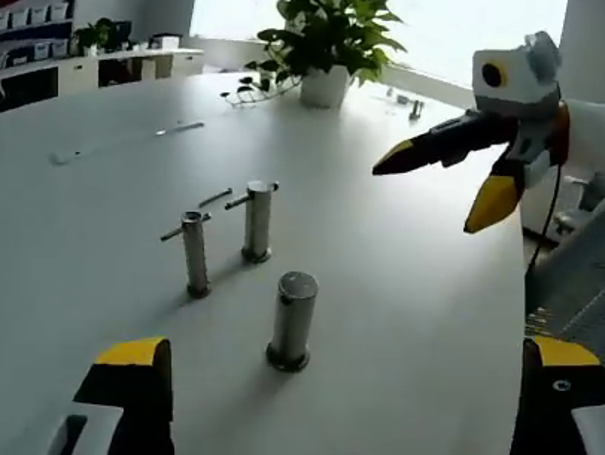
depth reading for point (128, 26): 108 in
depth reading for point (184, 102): 28 in
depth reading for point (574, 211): 51 in
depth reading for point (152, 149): 17 in
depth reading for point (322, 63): 28 in
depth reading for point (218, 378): 7 in
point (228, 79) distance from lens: 43 in
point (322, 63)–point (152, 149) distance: 20 in
